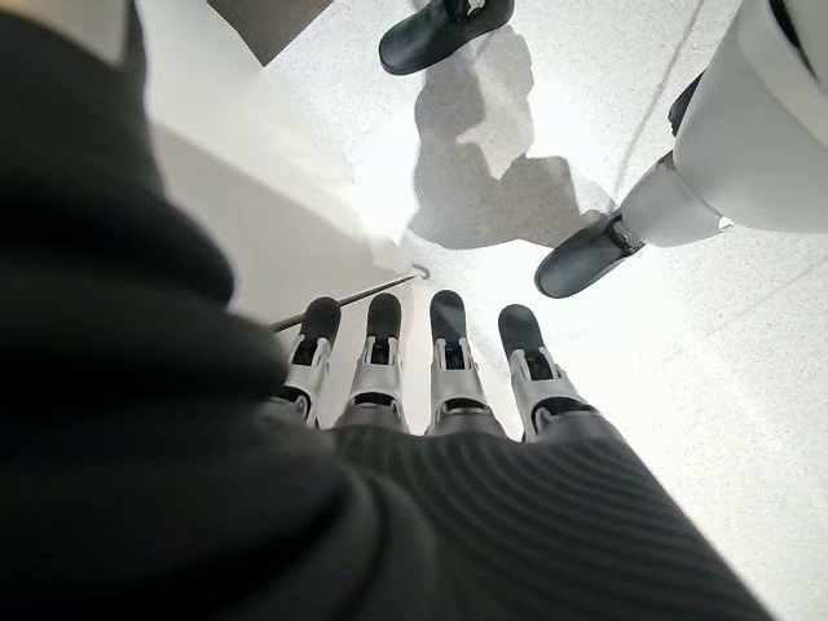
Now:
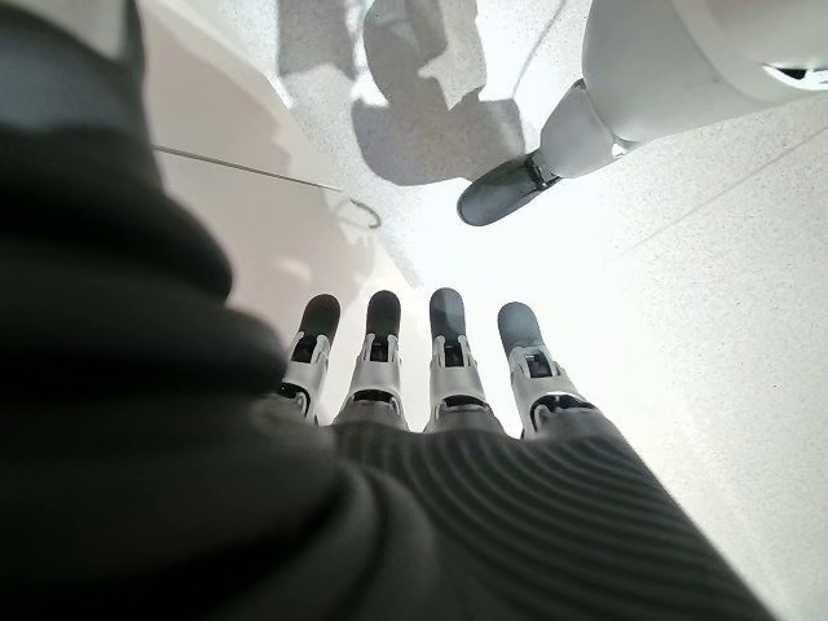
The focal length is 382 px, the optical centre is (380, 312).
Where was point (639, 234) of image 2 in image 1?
[746, 300]
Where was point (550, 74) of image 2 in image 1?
[626, 143]
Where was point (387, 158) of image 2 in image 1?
[457, 234]
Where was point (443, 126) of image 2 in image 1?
[513, 200]
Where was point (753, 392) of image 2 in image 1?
out of view
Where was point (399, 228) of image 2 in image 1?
[470, 301]
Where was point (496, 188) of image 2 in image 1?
[576, 255]
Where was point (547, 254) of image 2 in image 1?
[638, 324]
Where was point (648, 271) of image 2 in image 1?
[761, 340]
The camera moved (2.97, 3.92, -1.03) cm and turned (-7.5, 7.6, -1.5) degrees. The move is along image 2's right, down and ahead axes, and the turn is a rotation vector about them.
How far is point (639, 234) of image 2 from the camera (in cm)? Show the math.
Match in image 1: (746, 300)
Lens distortion: small
Corrected for the turn = (746, 300) rotated by (7.5, -7.6, 1.5) degrees = (663, 261)
Disparity in y = 261 - 234 = 27 px
Pixels from centre = 261 - 312 = -51 px
Depth = (focal length · move down - pixels from centre · move ahead) / disparity = (382 · 3.92 - (-51) · (-1.03)) / 27 = (1497.44 - 52.53) / 27 = 1444.91 / 27 = 53.5 cm
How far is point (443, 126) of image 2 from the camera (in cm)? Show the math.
Match in image 1: (513, 200)
Lens distortion: small
Corrected for the turn = (513, 200) rotated by (7.5, -7.6, 1.5) degrees = (467, 152)
Disparity in y = 152 - 126 = 26 px
Pixels from centre = 152 - 312 = -160 px
Depth = (focal length · move down - pixels from centre · move ahead) / disparity = (382 · 3.92 - (-160) · (-1.03)) / 26 = (1497.44 - 164.8) / 26 = 1332.64 / 26 = 51.3 cm
